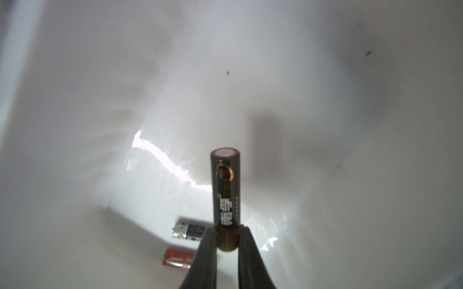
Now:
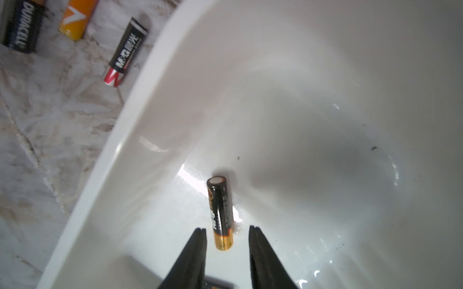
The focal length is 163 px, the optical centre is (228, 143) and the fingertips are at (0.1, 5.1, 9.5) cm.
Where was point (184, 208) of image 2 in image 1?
[169, 142]
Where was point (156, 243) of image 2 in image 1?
[137, 187]
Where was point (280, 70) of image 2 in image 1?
out of view
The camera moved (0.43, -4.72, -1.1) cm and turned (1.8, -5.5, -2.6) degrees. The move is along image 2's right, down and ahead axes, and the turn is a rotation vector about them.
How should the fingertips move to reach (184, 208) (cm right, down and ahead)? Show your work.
Match in image 1: (169, 142)
Lens distortion: small
Without the rotation = (169, 142) rotated by (-1.8, 5.5, 2.6) degrees = (186, 145)
Disparity in y = 145 − 208 = -63 px
Pixels from centre = 145 − 143 = 2 px
Depth = (focal length × move down − pixels from centre × move ahead) / disparity = (163 × (-4.72) − 2 × (-1.1)) / (-63) = (-769.36 − (-2.2)) / (-63) = -767.16 / (-63) = 12.2 cm
Right of the camera ≈ -3.3 cm
Down from the camera ≈ 4.6 cm
From the fingertips = (right, down, depth) − fingertips = (-3.3, 4.6, 12.2) − (0.1, 5.1, 9.5) = (-3.4, -0.5, 2.7) cm
Between the fingers? no
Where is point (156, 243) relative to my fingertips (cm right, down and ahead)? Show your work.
Match in image 1: (137, 187)
Lens distortion: small
Without the rotation = (137, 187) rotated by (-1.8, 5.5, 2.6) degrees = (154, 187)
Disparity in y = 187 − 243 = -56 px
Pixels from centre = 187 − 143 = 44 px
Depth = (focal length × move down − pixels from centre × move ahead) / disparity = (163 × (-4.72) − 44 × (-1.1)) / (-56) = (-769.36 − (-48.4)) / (-56) = -720.96 / (-56) = 12.9 cm
Right of the camera ≈ -5.7 cm
Down from the camera ≈ 7.4 cm
From the fingertips = (right, down, depth) − fingertips = (-5.7, 7.4, 12.9) − (0.1, 5.1, 9.5) = (-5.8, 2.3, 3.4) cm
Between the fingers? no
